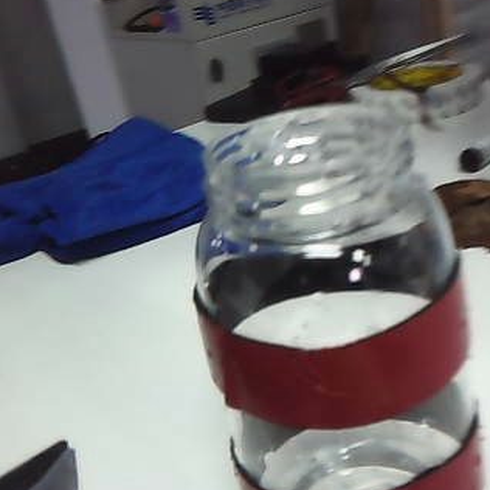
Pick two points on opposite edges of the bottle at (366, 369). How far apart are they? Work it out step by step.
Actual size ≈ 5.5 cm
Endpoints: (221, 387), (464, 358)
Size in pixels = √((464 − 221)² + (387 − 358)²) = 245 px
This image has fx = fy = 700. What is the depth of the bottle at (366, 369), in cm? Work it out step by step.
Depth = focal length × actual size ÷ size in pixels = 700 × 5.5 ÷ 245 = 15.7 cm
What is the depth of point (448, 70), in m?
0.640
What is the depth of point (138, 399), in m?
0.306
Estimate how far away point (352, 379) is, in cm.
14.5
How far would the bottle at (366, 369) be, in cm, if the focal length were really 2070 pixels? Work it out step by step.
Depth = focal length × actual size ÷ size in pixels = 2070 × 5.5 ÷ 245 = 46.5 cm
